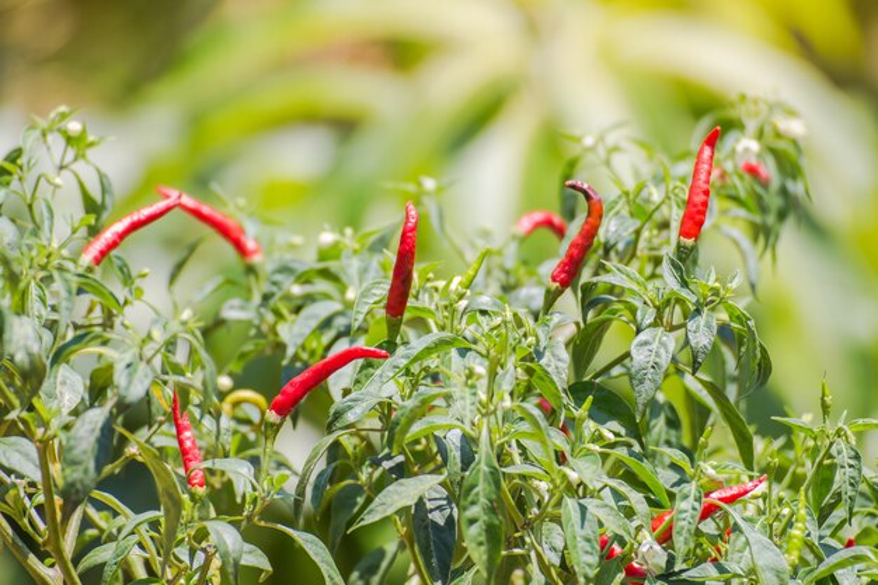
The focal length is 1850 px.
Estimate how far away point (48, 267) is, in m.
0.731
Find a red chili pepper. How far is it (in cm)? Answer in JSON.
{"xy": [401, 272], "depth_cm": 77.4}
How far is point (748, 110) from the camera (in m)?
0.958
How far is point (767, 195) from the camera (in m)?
0.941
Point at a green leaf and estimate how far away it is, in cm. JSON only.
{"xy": [483, 511], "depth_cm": 67.8}
